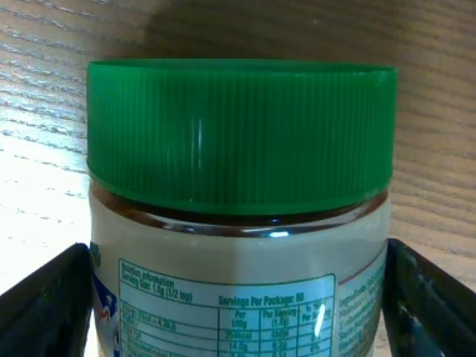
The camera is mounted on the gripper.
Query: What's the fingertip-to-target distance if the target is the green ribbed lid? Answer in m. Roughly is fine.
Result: 0.05
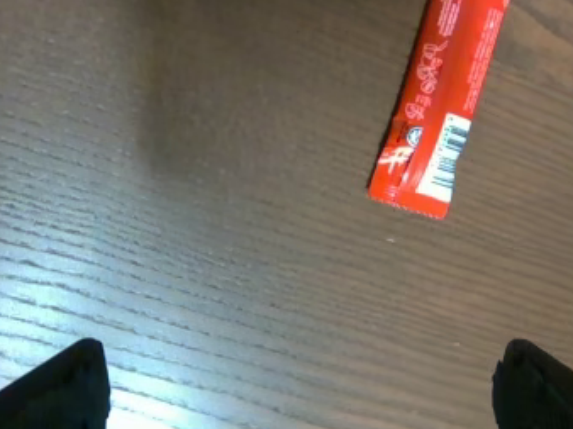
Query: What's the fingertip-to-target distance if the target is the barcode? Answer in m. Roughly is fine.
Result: 0.14
